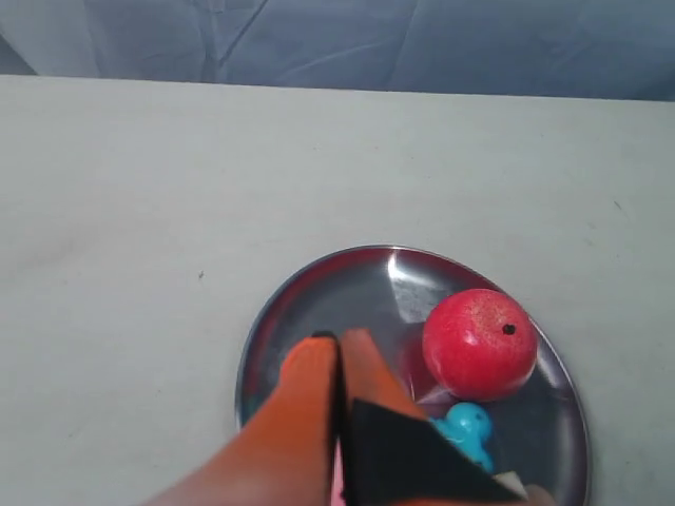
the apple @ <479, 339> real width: 0.076 m
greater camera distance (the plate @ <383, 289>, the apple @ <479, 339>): The plate
